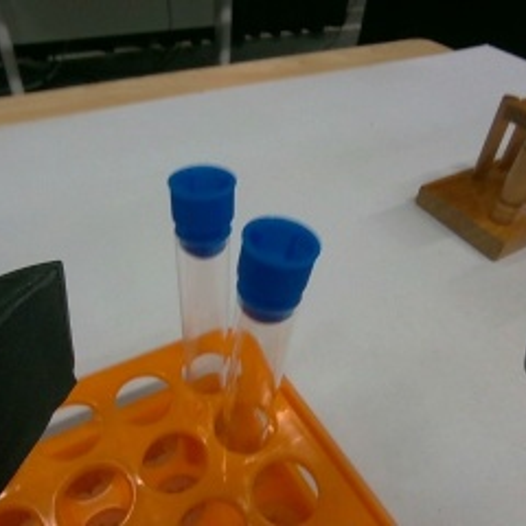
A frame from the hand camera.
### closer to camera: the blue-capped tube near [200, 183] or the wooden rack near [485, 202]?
blue-capped tube

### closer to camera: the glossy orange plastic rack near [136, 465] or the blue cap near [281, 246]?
blue cap

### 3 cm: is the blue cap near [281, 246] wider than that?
nope

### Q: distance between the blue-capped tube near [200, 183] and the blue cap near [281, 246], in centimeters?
3

